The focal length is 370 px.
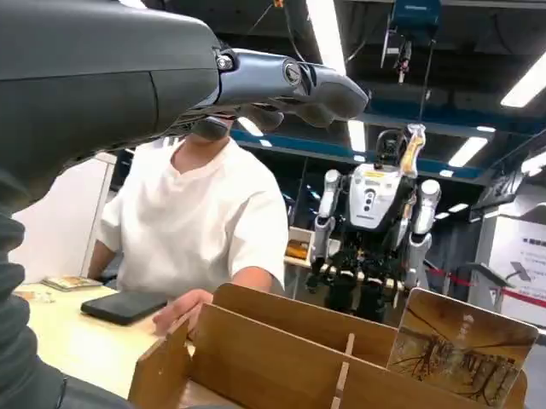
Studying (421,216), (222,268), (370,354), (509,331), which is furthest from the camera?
(421,216)

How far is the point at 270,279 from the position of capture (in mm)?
764

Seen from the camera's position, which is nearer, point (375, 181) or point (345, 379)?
point (345, 379)

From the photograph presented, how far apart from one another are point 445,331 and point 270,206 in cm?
71.9

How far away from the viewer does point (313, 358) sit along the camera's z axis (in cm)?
20.8

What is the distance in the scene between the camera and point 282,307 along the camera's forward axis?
0.795ft

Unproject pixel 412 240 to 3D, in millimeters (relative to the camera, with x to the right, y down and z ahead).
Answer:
(704, 183, 1890)

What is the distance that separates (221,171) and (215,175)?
0.017 metres

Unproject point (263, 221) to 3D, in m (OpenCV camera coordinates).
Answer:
(-0.023, 0.040, 0.851)

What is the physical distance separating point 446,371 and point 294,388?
82mm

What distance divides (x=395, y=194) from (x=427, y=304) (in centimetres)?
187.3

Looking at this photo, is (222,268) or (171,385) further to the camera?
(222,268)

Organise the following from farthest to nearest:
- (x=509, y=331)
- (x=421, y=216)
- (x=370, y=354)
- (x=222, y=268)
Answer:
(x=421, y=216) → (x=222, y=268) → (x=370, y=354) → (x=509, y=331)

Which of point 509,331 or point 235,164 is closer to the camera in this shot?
point 509,331

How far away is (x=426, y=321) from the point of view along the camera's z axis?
17.7 cm

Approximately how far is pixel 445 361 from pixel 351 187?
1920 mm

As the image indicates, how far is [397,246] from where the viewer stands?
77.38 inches

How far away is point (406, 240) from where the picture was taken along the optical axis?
1.949 metres

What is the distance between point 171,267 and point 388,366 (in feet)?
2.478

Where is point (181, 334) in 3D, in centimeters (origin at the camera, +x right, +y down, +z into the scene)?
(-5.5, 7.8, 22.1)

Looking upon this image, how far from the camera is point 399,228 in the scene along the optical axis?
76.67 inches

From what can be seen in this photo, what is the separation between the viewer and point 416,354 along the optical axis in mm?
185

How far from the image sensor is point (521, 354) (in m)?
0.164
